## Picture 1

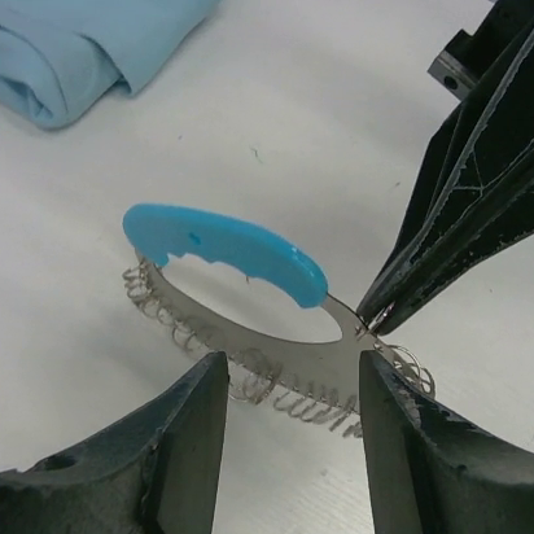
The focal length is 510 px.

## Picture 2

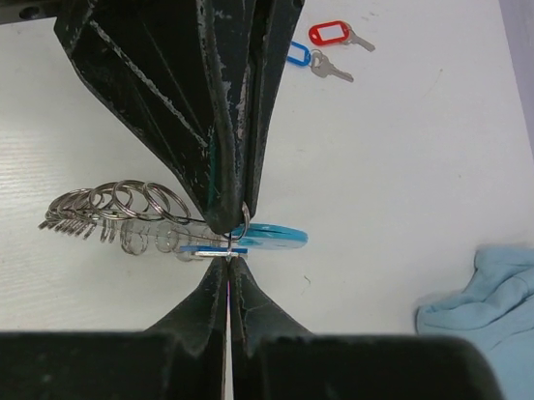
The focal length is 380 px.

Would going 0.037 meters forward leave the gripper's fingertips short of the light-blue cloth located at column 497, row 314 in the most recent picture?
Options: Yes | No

Yes

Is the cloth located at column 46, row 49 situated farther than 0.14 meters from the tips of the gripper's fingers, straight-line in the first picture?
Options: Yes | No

Yes

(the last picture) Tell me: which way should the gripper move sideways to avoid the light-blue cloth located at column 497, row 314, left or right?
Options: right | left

left

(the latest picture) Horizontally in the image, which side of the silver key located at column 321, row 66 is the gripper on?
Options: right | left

left

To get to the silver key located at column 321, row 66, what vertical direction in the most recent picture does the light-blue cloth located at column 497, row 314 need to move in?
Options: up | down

up

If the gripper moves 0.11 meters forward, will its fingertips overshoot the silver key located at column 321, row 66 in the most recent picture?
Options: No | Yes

No

